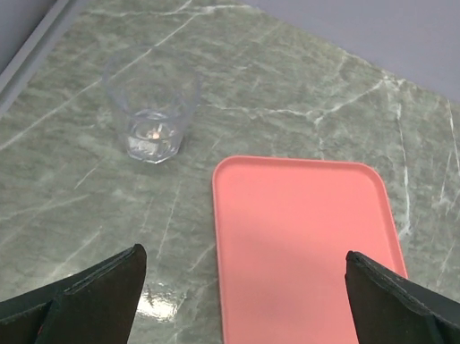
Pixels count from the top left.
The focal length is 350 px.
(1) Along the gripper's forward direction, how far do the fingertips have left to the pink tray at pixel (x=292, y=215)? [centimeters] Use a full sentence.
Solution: Depth-wise, along the approach, the pink tray at pixel (x=292, y=215) lies in front of the fingers by 17.3 cm.
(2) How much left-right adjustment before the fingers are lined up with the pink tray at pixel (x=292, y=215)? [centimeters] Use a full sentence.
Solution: Seen from the wrist camera, the pink tray at pixel (x=292, y=215) is offset from the fingertips by 4.2 cm to the right.
